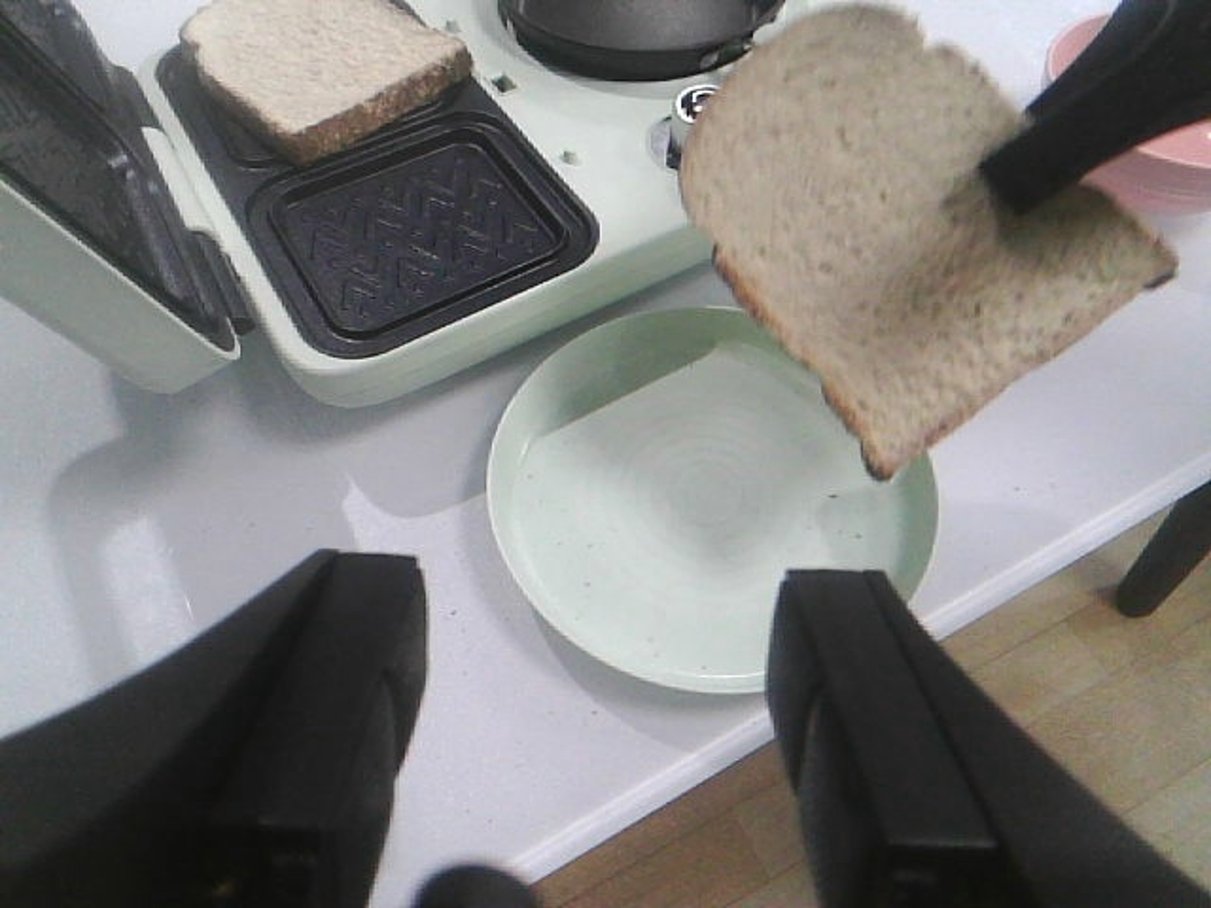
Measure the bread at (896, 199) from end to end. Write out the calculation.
Physical span ≈ 13.0 cm
Endpoints: (774, 40), (1026, 369)
Span in pixels = √((1026 − 774)² + (369 − 40)²) = 414 px
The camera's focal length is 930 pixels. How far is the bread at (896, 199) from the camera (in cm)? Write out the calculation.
Depth = focal length × physical span ÷ span in pixels = 930 × 13.0 ÷ 414 = 29.2 cm
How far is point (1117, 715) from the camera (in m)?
1.20
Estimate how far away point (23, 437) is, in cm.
42.5
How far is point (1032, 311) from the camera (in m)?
0.28
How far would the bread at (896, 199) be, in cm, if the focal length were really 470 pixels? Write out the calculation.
Depth = focal length × physical span ÷ span in pixels = 470 × 13.0 ÷ 414 = 14.8 cm
